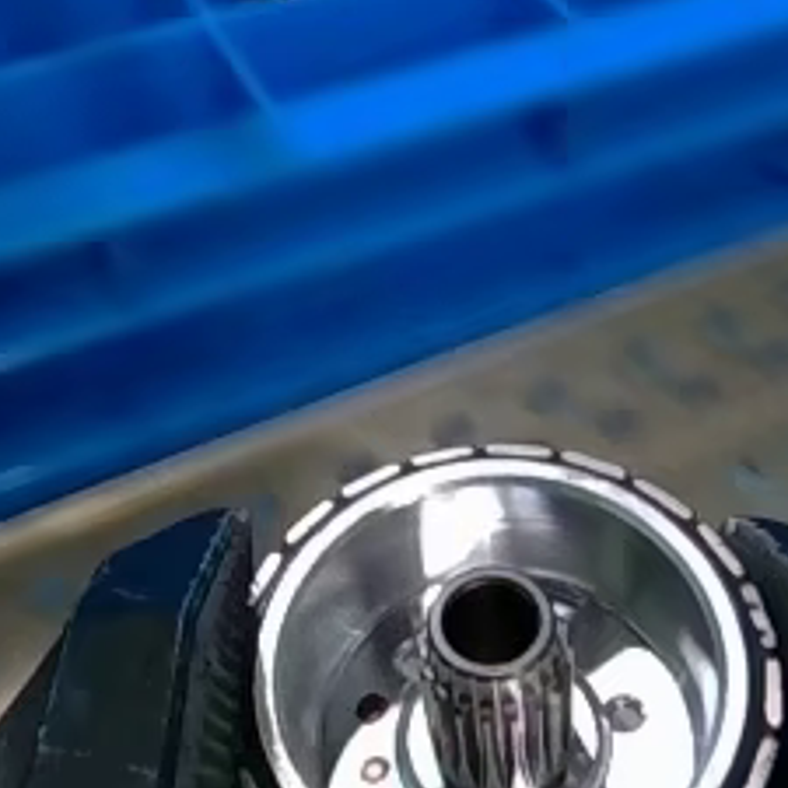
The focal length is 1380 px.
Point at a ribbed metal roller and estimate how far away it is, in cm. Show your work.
Location: (520, 670)
Opposite edges: (259, 729), (777, 748)
Size in pixels = √((777 − 259)² + (748 − 729)²) = 518 px
Physical size ≈ 3.1 cm
Distance = focal length × physical size / size in pixels = 1380 × 3.1 / 518 = 8.3 cm
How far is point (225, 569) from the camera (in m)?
0.09
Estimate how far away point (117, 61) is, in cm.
22.6
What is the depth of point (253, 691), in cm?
8.7
